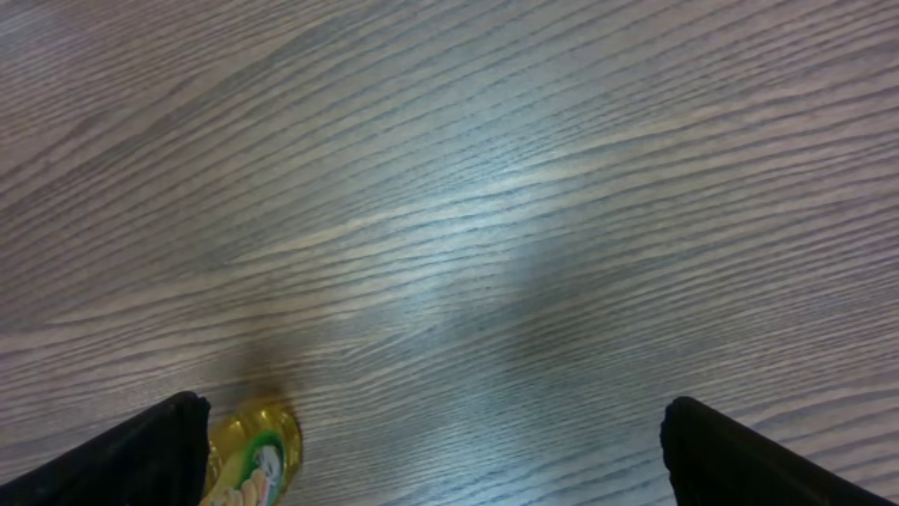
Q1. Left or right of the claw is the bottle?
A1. left

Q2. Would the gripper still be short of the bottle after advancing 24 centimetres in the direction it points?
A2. no

